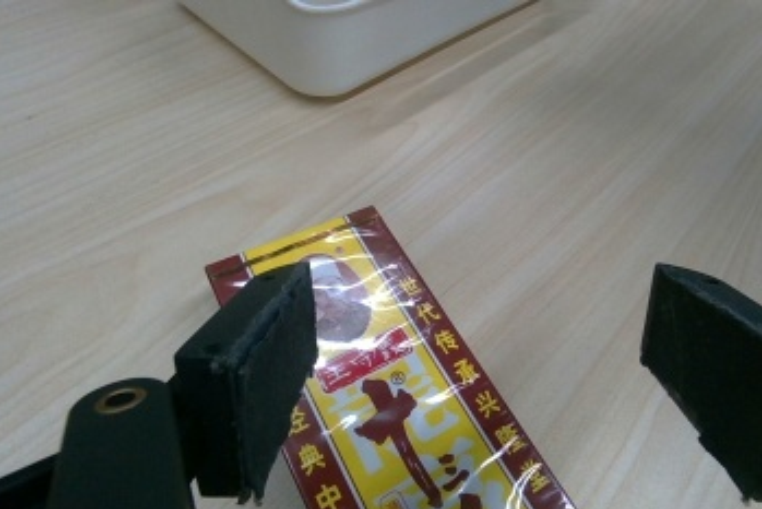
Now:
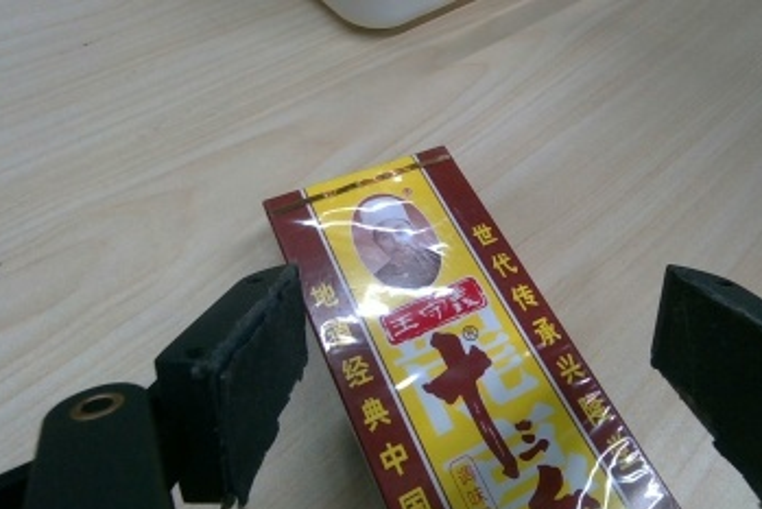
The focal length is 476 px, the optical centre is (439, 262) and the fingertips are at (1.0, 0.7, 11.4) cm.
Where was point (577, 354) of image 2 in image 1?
[494, 391]
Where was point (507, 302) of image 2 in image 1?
[431, 347]
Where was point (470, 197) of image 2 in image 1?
[397, 252]
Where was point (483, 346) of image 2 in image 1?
[409, 388]
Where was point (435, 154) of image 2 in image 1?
[364, 213]
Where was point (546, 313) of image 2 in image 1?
[467, 355]
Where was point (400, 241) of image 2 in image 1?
[333, 297]
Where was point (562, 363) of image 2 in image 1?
[480, 400]
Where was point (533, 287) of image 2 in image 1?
[455, 332]
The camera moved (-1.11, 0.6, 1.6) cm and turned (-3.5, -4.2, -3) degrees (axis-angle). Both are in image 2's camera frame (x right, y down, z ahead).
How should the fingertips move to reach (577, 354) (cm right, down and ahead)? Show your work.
In image 1: (494, 391)
Lens distortion: small
Corrected for the turn = (494, 391) rotated by (3.5, 4.2, 3) degrees = (523, 365)
Disparity in x = 523 - 577 = -54 px
Pixels from centre = 523 - 439 = 84 px
Depth = (focal length * move right - pixels from centre * move ahead) / disparity = (476 * (-1.11) - 84 * 1.6) / (-54) = (-528.36 - 134.4) / (-54) = -662.76 / (-54) = 12.3 cm
Right of the camera = (x - centre x) * depth / focal length = (577 - 439) * 12.3 / 476 = 3.6 cm
Down from the camera = (y - centre y) * depth / focal length = (354 - 262) * 12.3 / 476 = 2.4 cm
Offset = (right, down, depth) - fingertips = (3.6, 2.4, 12.3) - (1.0, 0.7, 11.4) = (2.6, 1.7, 0.9) cm
Is that point where the fingertips would close? no
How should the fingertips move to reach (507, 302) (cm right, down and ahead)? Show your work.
In image 1: (431, 347)
Lens distortion: small
Corrected for the turn = (431, 347) rotated by (3.5, 4.2, 3) degrees = (462, 318)
Disparity in x = 462 - 507 = -45 px
Pixels from centre = 462 - 439 = 23 px
Depth = (focal length * move right - pixels from centre * move ahead) / disparity = (476 * (-1.11) - 23 * 1.6) / (-45) = (-528.36 - 36.8) / (-45) = -565.16 / (-45) = 12.6 cm
Right of the camera = (x - centre x) * depth / focal length = (507 - 439) * 12.6 / 476 = 1.8 cm
Down from the camera = (y - centre y) * depth / focal length = (302 - 262) * 12.6 / 476 = 1.1 cm
Offset = (right, down, depth) - fingertips = (1.8, 1.1, 12.6) - (1.0, 0.7, 11.4) = (0.8, 0.4, 1.2) cm
Is that point where the fingertips would close? maybe
